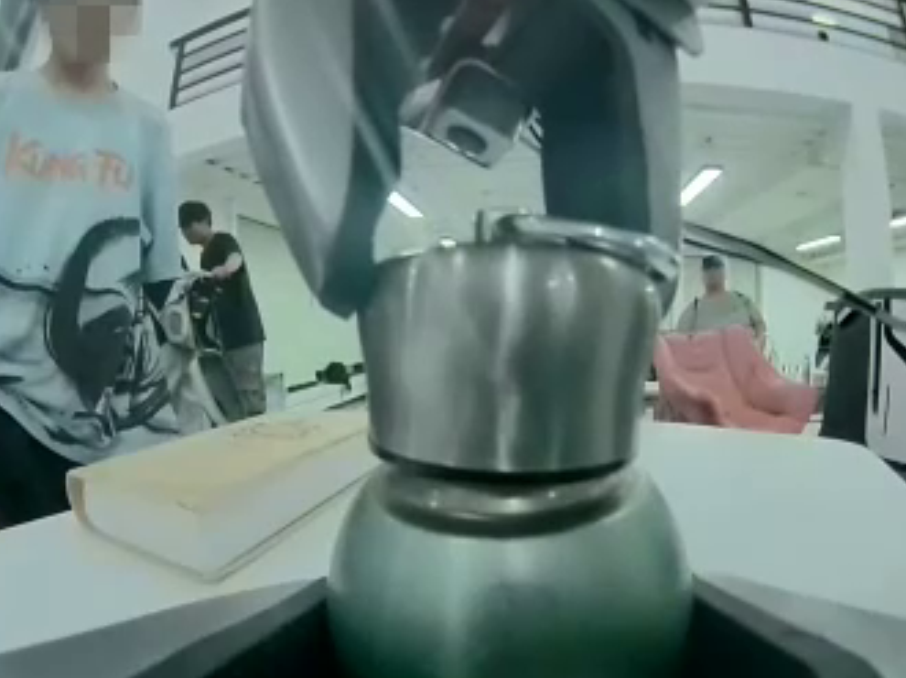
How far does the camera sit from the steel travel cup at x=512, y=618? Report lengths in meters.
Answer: 0.064 meters
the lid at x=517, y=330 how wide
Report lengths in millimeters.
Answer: 53 millimeters
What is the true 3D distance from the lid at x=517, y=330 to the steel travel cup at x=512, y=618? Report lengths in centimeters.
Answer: 4.8 centimeters
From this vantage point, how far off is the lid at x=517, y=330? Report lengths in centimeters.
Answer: 6.3 centimeters
